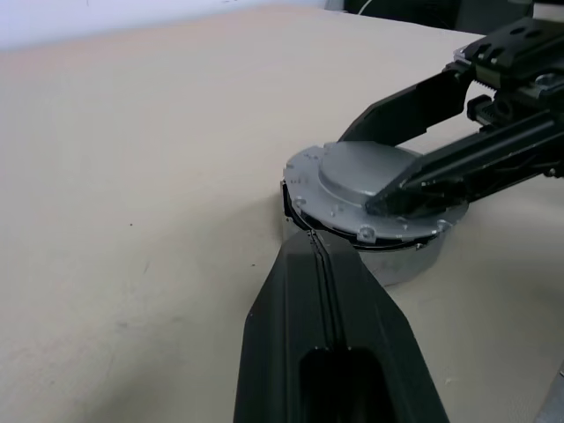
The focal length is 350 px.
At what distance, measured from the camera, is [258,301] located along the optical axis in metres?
0.070

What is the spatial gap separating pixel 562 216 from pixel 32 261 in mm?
303

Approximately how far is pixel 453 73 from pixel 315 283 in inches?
6.24

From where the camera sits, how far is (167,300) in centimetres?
16.0

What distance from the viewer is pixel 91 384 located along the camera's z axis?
129mm

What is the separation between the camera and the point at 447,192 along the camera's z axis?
0.439 feet

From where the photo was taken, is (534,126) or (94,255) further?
(94,255)

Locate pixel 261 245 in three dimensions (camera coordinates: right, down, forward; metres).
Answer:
(-0.011, 0.018, 0.189)

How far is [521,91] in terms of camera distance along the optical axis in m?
0.136

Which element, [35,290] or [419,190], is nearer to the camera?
[419,190]

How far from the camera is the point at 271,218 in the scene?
20.6 cm

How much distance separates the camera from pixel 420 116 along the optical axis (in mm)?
186

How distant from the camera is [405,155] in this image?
0.178 meters

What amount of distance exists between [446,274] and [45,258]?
20.6 cm

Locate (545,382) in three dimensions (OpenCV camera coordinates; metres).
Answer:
(0.102, 0.066, 0.134)

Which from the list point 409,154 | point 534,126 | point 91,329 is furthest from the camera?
point 409,154

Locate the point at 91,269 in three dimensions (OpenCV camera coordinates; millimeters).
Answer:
(-96, 28, 173)

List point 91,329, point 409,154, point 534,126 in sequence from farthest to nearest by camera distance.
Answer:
point 409,154
point 91,329
point 534,126

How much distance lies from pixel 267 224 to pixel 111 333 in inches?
3.77

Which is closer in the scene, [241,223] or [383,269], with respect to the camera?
[383,269]

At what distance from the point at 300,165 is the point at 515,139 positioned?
3.79 inches

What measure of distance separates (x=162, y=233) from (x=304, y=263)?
140 millimetres

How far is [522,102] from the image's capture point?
13.8 centimetres
